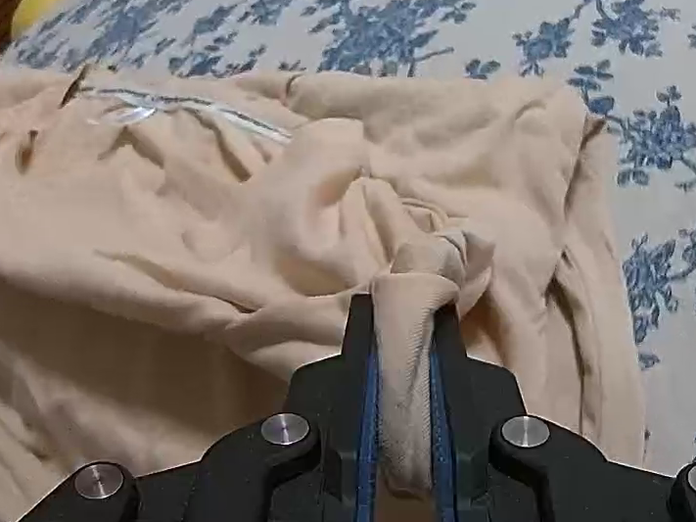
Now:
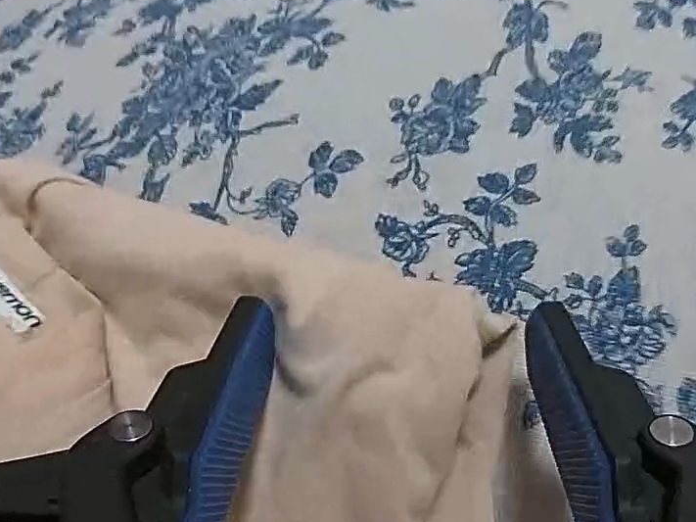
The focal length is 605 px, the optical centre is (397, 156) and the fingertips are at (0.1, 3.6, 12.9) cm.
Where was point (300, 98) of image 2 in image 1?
[452, 38]
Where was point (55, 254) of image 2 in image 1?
[306, 112]
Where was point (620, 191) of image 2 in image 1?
[662, 71]
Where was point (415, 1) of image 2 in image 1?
out of view
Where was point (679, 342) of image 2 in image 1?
out of view
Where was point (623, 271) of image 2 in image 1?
[668, 108]
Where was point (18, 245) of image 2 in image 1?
[276, 112]
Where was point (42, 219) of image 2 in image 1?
[297, 96]
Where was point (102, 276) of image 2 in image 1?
[349, 110]
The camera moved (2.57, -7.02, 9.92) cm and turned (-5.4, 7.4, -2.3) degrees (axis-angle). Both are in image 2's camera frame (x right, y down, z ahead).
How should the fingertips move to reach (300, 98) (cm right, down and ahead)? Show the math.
Same point in image 1: (452, 38)
Lens distortion: small
With the camera's turn undone = (452, 38) rotated by (5.4, -7.4, 2.3) degrees = (380, -21)
Parallax in y = -21 − 98 = -119 px
Pixels from centre = -21 − 156 = -177 px
Depth = (focal length × move down − pixels from centre × move ahead) / parallax = (605 × (-7.02) − (-177) × 9.92) / (-119) = (-4247.1 − (-1755.84)) / (-119) = -2491.26 / (-119) = 20.9 cm
Right of the camera = (x − centre x) × depth / focal length = (300 − 397) × 20.9 / 605 = -3.4 cm
Down from the camera = (y − centre y) × depth / focal length = (98 − 156) × 20.9 / 605 = -2.0 cm
Offset = (right, down, depth) − fingertips = (-3.4, -2.0, 20.9) − (0.1, 3.6, 12.9) = (-3.5, -5.6, 8.0) cm
Would closing now pinch that exact spot? no
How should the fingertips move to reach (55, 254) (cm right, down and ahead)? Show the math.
Same point in image 1: (306, 112)
Lens distortion: significant, but it mostly cancels in the depth
With the camera's turn undone = (306, 112) rotated by (5.4, -7.4, 2.3) degrees = (226, 47)
Parallax in y = 47 − 254 = -207 px
Pixels from centre = 47 − 156 = -109 px
Depth = (focal length × move down − pixels from centre × move ahead) / parallax = (605 × (-7.02) − (-109) × 9.92) / (-207) = (-4247.1 − (-1081.28)) / (-207) = -3165.82 / (-207) = 15.3 cm
Right of the camera ≈ -9.9 cm
Down from the camera ≈ 2.8 cm
Offset = (right, down, depth) − fingertips = (-9.9, 2.8, 15.3) − (0.1, 3.6, 12.9) = (-10.0, -0.8, 2.4) cm
Would closing now pinch that exact spot? no
